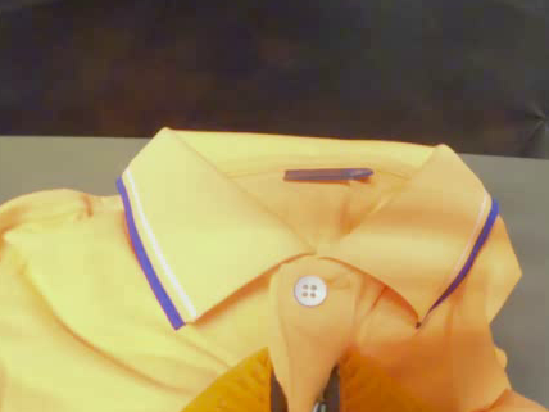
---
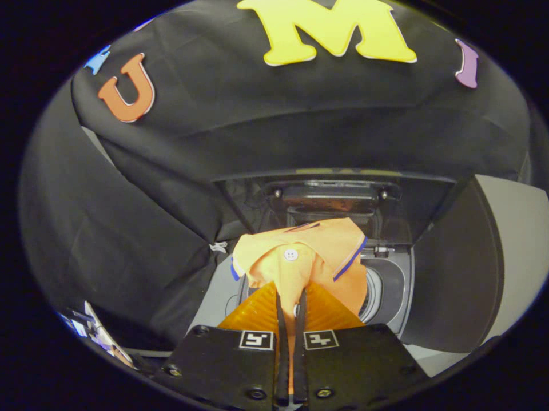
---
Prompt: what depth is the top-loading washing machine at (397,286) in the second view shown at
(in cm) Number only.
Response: 28.8

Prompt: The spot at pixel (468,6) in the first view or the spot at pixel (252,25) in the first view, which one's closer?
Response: spot at pixel (468,6) in the first view

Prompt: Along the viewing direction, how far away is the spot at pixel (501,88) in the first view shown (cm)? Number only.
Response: 47.6

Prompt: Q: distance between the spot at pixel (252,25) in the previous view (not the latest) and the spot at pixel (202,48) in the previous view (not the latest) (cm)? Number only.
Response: 8.3

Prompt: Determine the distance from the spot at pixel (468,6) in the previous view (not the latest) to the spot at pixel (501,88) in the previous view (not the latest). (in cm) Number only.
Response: 13.8

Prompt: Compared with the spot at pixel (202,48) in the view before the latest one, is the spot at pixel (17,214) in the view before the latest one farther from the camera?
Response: no

